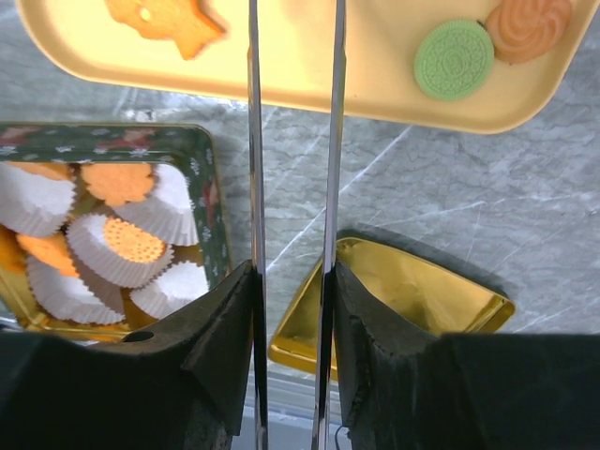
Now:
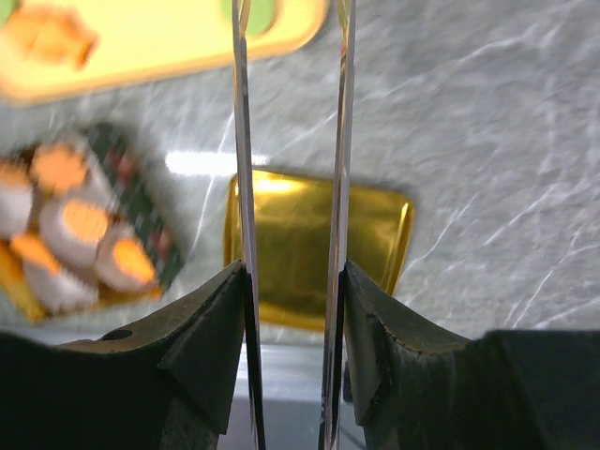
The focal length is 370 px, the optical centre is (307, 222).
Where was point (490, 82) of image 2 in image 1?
out of view
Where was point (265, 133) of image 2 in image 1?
[390, 201]
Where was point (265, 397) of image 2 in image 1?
[268, 420]
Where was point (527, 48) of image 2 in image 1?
out of view
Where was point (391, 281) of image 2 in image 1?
hidden
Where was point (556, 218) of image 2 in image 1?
out of view
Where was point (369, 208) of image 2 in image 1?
[464, 296]
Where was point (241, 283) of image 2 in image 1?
on the gripper
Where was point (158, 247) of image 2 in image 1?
hidden
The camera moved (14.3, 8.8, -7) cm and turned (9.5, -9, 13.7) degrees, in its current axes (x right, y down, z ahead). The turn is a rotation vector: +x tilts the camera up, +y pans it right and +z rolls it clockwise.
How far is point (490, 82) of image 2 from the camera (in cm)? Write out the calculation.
Match in image 1: out of view, so can't triangulate
Estimated depth ≈ 30.2 cm
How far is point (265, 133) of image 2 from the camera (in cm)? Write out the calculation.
Match in image 1: (390, 201)
Lens distortion: small
With the camera's turn undone = (390, 201) rotated by (-9.5, 9, -13.7) degrees = (453, 235)
Parallax in x = 453 - 265 = 188 px
Pixels from centre = 453 - 307 = 146 px
Depth = (focal length × move right - pixels from centre × move ahead) / parallax = (370 × 14.3 - 146 × (-7)) / 188 = (5291 - (-1022)) / 188 = 6313 / 188 = 33.6 cm
